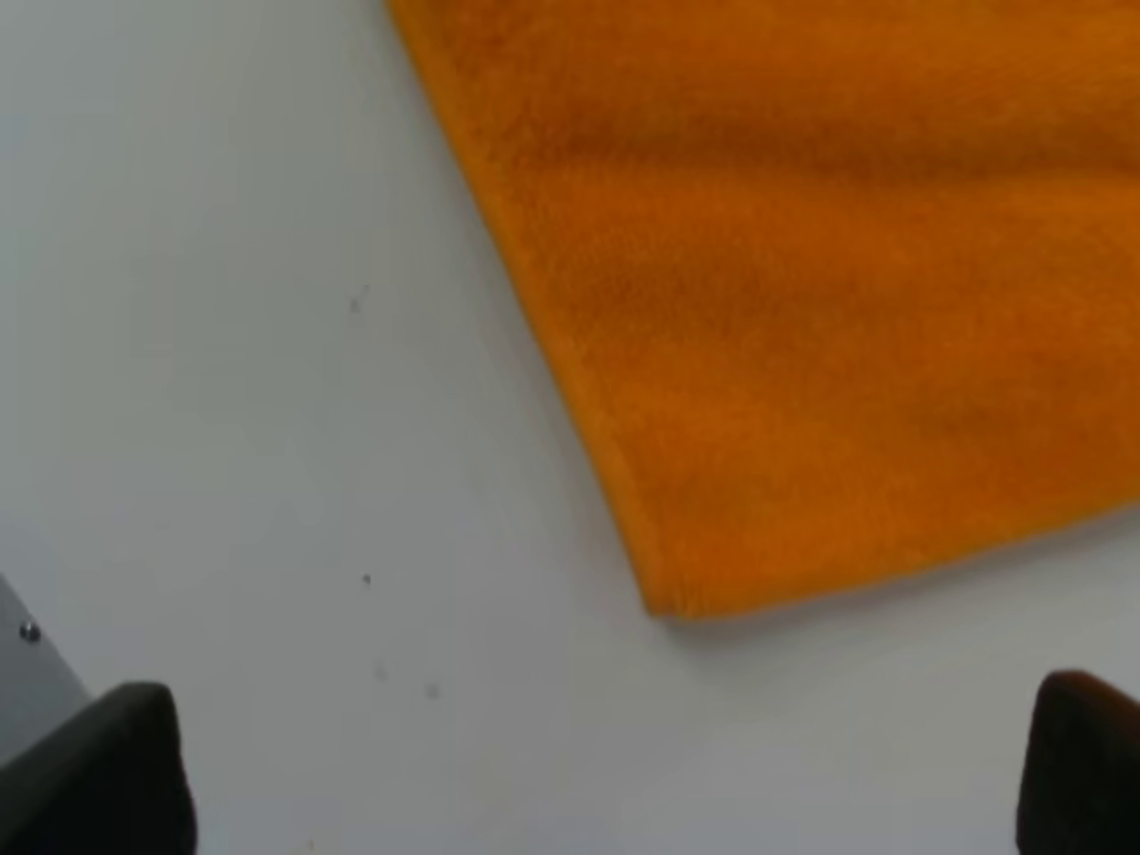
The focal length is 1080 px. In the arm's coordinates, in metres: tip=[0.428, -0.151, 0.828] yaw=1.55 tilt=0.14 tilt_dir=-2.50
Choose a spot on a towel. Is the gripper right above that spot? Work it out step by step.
Towel: pixel (816, 241)
Going straight down, the gripper lands at: (611, 466)
Offset right in the picture ≈ 0.035 m
Offset up in the picture ≈ 0.041 m
Picture right, in the arm's axes = (cos(yaw), sin(yaw)) = (cos(1.55), sin(1.55)) = (0.021, 1.000)
Picture up, in the arm's axes = (-sin(yaw), cos(yaw)) = (-1.000, 0.021)
Move = offset right × picture right + offset up × picture up = 0.035 × (0.021, 1.000) + 0.041 × (-1.000, 0.021) = (-0.040, 0.036) m
Goal = tip + move = (0.428, -0.151) + (-0.040, 0.036) = (0.388, -0.115) m
Distance to move = √((-0.040)² + 0.036²) = 0.054 m
Lined up (within 0.02 m)? 0.054 ≥ 0.02, so no
